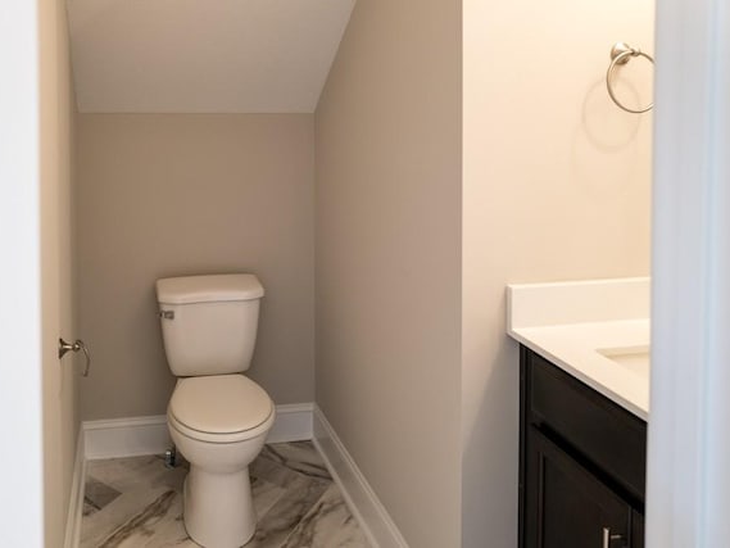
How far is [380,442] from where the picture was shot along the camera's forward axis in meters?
2.72

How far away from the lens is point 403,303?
8.04 ft

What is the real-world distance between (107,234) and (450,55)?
1.85 m

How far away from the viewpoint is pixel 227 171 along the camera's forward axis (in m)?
3.53

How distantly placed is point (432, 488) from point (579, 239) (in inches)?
28.1

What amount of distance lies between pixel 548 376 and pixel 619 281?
0.34m

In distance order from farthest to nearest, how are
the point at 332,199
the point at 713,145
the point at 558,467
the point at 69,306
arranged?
the point at 332,199 > the point at 69,306 > the point at 558,467 > the point at 713,145

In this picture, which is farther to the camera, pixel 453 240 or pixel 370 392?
pixel 370 392

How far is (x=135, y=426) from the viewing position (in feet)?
11.8

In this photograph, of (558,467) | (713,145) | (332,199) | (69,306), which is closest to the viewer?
(713,145)

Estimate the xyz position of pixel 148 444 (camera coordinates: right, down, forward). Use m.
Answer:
(-0.87, 0.68, 3.61)

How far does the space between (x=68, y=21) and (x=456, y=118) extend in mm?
1488

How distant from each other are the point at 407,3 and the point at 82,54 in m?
1.29

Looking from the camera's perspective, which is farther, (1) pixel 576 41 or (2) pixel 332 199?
(2) pixel 332 199

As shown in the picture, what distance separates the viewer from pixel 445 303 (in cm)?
214

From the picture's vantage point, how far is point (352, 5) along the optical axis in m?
2.89

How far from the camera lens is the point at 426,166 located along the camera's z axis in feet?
7.33

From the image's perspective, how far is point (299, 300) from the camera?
12.1ft

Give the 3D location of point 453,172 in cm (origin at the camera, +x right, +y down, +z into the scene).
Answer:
(20, -23, 206)

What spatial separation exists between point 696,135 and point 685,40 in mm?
95

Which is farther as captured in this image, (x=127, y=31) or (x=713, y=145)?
(x=127, y=31)

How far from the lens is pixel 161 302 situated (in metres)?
3.24

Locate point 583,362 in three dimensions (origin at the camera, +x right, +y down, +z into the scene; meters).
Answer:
(0.43, 0.17, 1.79)
